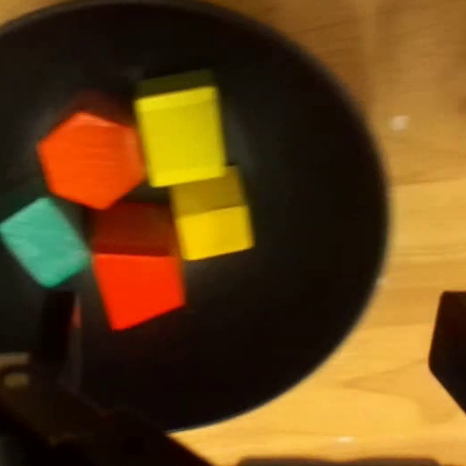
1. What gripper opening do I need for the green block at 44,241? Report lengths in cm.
2.7 cm.
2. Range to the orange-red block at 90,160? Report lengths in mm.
243 mm.
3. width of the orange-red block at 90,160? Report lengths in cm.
4.0 cm.
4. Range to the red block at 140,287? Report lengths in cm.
25.5 cm.
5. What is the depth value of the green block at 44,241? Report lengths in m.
0.256 m.
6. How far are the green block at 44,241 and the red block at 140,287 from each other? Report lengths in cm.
4.1 cm.
